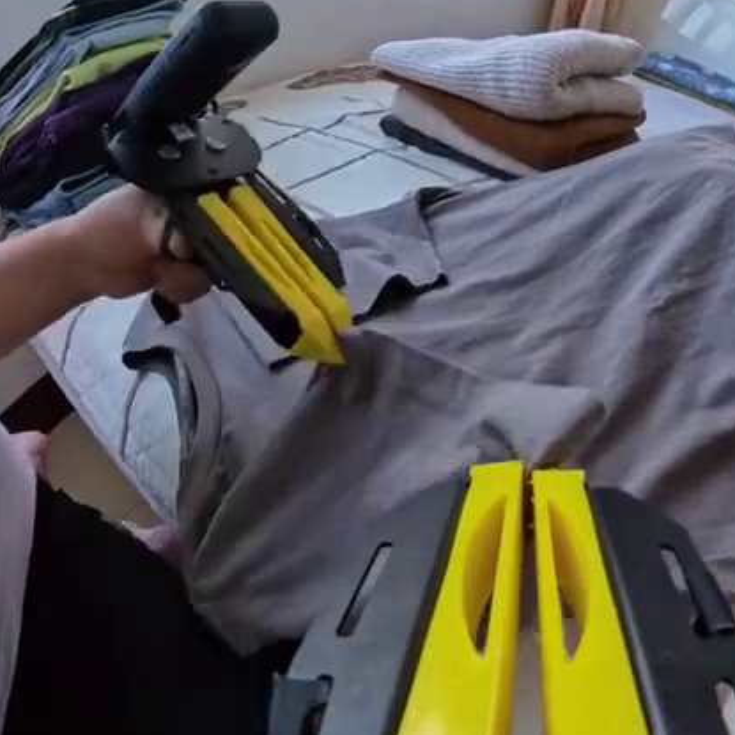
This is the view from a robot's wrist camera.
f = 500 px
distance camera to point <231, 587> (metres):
0.326
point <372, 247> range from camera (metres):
0.566
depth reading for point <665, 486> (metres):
0.318
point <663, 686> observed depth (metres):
0.052
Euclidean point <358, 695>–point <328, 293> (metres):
0.231
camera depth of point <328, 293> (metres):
0.278
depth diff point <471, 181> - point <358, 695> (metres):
0.663
